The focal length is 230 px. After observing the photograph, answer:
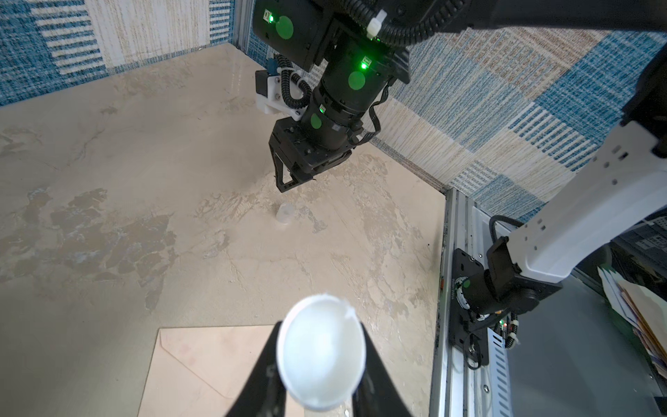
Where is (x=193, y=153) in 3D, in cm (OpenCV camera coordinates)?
(-21.5, -7.7, 39.9)

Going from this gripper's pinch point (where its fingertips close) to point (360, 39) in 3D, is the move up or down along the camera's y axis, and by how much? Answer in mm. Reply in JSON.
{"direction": "up", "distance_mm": 175}

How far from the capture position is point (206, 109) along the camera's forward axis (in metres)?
0.47

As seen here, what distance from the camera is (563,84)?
44.5cm

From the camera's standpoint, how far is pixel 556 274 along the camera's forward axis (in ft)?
1.02

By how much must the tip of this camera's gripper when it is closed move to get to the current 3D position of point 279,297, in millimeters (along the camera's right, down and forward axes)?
(-55, 73, 229)

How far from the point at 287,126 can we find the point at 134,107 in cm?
32.3

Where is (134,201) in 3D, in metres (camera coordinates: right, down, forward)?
(-0.253, 0.000, 0.320)

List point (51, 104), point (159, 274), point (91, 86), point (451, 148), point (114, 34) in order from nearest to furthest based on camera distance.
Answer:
point (159, 274)
point (51, 104)
point (91, 86)
point (114, 34)
point (451, 148)

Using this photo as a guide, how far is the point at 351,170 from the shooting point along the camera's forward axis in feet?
1.74

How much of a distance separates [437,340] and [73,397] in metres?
0.45

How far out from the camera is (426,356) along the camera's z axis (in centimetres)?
35.6

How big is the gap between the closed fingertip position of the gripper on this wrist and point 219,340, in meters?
0.23

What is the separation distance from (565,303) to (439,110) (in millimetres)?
519

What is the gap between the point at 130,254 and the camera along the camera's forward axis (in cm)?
28.5

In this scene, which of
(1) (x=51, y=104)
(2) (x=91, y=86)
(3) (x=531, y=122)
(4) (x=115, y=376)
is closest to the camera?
(4) (x=115, y=376)

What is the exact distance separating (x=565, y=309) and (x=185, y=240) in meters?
0.80

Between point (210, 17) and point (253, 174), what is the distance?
43.1 centimetres

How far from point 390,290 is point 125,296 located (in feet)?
1.20

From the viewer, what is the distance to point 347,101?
21.9 centimetres

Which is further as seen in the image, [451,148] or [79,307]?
[451,148]

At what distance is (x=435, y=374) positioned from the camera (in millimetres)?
351

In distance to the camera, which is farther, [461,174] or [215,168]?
[461,174]

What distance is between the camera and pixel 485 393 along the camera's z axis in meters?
0.36

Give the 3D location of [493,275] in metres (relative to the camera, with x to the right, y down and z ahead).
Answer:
(0.273, 0.108, 0.368)

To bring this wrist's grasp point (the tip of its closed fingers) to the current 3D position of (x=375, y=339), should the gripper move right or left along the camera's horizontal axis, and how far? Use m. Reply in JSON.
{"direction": "right", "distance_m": 0.081}

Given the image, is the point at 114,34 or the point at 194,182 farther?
the point at 114,34
